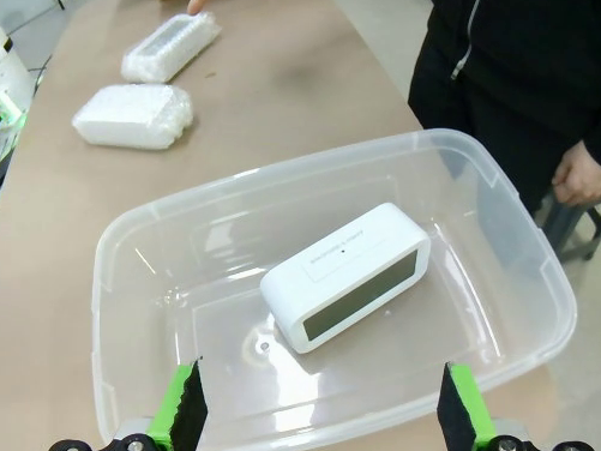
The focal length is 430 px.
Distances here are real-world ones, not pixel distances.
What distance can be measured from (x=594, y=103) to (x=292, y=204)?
1.397ft

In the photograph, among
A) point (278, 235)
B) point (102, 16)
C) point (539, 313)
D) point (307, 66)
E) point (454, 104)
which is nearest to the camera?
point (539, 313)

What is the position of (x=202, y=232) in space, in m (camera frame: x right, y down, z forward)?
(-0.085, 0.005, 0.370)

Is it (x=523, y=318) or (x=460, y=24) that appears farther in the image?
(x=460, y=24)

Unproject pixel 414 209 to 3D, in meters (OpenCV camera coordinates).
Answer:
(0.108, -0.016, 0.405)

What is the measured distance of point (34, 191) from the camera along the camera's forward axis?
537mm

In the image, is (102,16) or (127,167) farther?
(102,16)

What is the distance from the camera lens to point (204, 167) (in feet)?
1.667

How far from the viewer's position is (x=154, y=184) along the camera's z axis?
0.505m

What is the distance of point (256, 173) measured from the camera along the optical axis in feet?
1.144

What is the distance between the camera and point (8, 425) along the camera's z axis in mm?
341

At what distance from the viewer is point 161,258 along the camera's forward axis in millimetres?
376

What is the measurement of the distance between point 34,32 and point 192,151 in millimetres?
3579

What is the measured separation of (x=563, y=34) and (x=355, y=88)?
28.4 centimetres

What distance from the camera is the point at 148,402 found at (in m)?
0.329

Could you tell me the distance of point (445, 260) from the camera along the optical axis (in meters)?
0.391

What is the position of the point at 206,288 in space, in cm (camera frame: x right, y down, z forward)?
(-8.9, 6.0, 40.7)

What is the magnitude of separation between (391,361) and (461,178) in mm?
167

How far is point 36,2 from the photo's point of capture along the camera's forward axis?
10.120 feet

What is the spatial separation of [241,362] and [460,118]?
561mm

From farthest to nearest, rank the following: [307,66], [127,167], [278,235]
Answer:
[307,66]
[127,167]
[278,235]

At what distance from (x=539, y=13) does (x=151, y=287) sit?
0.534 metres

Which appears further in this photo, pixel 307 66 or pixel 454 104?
pixel 454 104
